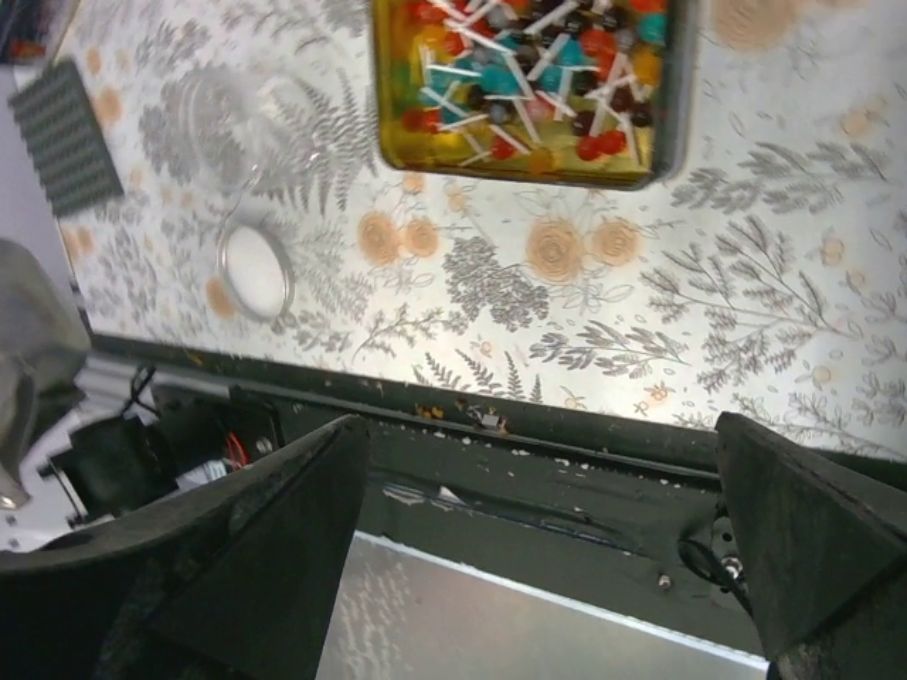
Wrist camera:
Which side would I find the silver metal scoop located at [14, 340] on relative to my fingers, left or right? left
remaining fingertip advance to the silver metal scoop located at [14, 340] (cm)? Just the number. 10.0
